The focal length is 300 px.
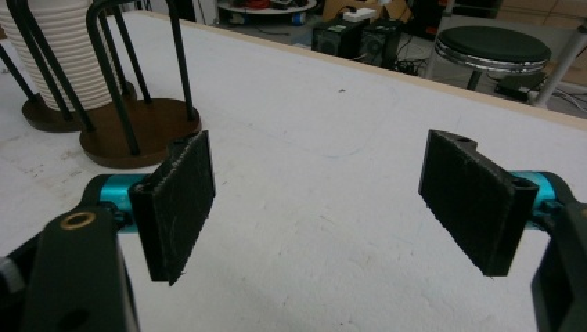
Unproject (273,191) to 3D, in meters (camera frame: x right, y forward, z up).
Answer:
(-0.016, 0.240, -0.021)

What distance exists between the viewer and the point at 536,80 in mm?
1782

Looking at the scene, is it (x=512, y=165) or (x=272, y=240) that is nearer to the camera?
(x=272, y=240)

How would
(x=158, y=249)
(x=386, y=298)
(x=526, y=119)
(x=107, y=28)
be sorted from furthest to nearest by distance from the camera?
1. (x=526, y=119)
2. (x=107, y=28)
3. (x=386, y=298)
4. (x=158, y=249)

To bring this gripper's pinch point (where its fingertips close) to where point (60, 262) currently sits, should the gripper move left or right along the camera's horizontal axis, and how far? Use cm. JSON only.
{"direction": "left", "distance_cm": 5.2}

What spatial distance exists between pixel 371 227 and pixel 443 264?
5.0 cm

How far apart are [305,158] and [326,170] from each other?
2.4 cm

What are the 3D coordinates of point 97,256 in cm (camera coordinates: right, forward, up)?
(-3.7, 5.6, -1.7)

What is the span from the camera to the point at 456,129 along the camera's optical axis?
0.315 metres

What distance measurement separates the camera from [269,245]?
0.201 m

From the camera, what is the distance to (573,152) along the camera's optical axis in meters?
0.290

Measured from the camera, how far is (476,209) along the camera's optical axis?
0.264 feet

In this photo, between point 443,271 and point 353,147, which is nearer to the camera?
point 443,271

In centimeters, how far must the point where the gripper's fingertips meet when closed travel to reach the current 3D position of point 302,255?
9.9

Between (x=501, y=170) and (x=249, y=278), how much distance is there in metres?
0.149

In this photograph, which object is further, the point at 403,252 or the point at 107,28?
the point at 107,28

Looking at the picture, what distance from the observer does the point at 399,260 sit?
19.5cm

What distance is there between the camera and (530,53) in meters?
0.843

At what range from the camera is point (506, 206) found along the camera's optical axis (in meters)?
0.070

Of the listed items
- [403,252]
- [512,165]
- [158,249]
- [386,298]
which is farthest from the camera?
[512,165]

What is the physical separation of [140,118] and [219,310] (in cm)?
21.4

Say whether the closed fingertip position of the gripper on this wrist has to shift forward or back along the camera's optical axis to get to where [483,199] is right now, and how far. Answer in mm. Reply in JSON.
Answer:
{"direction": "back", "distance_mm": 34}

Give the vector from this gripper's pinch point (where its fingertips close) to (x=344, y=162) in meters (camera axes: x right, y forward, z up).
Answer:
(0.036, 0.156, 0.009)

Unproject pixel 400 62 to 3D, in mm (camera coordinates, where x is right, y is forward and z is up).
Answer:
(702, 1960, 671)

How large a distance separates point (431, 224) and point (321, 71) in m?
0.273

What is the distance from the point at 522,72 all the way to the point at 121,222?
107.1 centimetres

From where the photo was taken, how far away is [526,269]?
19.3 cm
